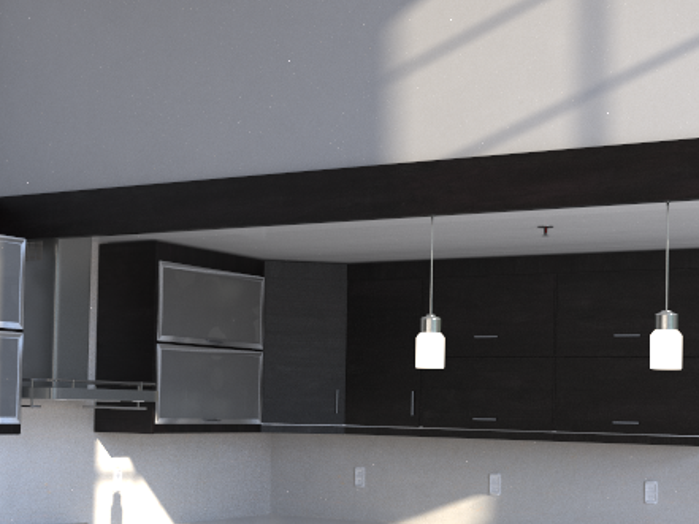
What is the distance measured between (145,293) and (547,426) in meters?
2.05

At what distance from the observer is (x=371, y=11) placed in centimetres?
524

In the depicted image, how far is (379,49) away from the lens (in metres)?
5.21

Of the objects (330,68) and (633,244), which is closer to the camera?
(330,68)

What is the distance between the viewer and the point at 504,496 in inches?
286

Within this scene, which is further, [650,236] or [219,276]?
[219,276]

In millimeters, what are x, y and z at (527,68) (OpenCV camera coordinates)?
(604, -658, 4911)

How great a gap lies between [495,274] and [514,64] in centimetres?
226

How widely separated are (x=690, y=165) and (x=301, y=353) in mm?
3215

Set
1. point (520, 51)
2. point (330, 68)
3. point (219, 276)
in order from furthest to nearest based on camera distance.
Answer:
point (219, 276)
point (330, 68)
point (520, 51)

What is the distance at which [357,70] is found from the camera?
5250 mm

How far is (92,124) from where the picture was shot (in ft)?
19.2

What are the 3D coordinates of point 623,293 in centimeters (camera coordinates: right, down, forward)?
(129, 15, 673)

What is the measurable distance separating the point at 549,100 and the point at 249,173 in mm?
1229

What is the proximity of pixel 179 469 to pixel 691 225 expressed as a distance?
2950mm

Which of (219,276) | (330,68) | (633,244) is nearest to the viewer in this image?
(330,68)

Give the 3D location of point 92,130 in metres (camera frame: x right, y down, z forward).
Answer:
(-1.07, -0.55, 5.86)

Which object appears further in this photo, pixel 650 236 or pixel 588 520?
pixel 588 520

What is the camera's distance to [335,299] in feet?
24.5

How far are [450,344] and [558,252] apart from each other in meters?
0.73

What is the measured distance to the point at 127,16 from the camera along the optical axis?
19.1 ft

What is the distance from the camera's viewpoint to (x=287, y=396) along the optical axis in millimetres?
7346

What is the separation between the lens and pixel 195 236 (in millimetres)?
6472
